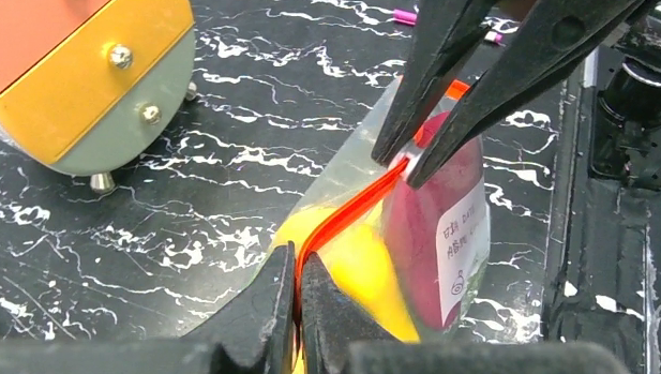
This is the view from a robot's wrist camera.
closer to camera: the spot at (215,63) or the spot at (174,255)?
A) the spot at (174,255)
B) the spot at (215,63)
A
i need the depth for the spot at (194,85)
A) 56.4 centimetres
B) 25.9 centimetres
A
Camera distance of the spot at (659,222)?
A) 43.4 centimetres
B) 19.9 centimetres
C) 4.2 centimetres
D) 9.1 centimetres
A
The spot at (402,286) vs the spot at (564,280): is the first one farther from the camera?
A) No
B) Yes
A
How far does the camera sit from the spot at (56,299)?
A) 60.6 centimetres
B) 85.3 centimetres
C) 43.0 centimetres
D) 120.2 centimetres
C
